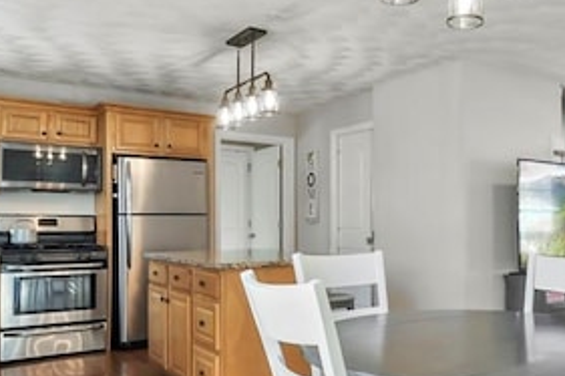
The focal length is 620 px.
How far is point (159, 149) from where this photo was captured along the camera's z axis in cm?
594

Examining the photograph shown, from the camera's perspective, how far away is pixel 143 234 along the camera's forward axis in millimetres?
5716

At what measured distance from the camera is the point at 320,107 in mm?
6489

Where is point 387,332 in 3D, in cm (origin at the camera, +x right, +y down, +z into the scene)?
(32, 44, 186)

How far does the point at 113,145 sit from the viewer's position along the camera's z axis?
227 inches

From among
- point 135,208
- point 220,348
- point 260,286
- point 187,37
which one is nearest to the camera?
point 260,286

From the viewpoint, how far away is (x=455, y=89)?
448 cm

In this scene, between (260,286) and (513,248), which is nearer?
(260,286)

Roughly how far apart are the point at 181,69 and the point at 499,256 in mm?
2879

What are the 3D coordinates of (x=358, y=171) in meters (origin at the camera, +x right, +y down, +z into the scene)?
(0.73, -0.15, 5.86)

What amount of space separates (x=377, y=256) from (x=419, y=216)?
7.82 feet

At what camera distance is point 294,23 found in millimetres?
3888

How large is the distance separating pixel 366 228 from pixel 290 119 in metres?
1.78

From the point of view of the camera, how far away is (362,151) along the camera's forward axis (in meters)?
5.82

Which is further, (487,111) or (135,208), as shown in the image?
(135,208)

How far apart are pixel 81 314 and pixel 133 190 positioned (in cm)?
109

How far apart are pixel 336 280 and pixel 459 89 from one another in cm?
255

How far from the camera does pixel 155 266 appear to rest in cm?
463

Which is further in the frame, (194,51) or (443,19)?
(194,51)

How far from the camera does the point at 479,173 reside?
4.49 meters

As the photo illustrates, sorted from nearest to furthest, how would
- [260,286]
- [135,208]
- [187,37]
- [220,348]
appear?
[260,286], [220,348], [187,37], [135,208]

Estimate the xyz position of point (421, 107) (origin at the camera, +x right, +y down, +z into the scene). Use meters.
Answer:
(1.10, -0.64, 4.84)

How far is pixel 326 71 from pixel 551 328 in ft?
11.5
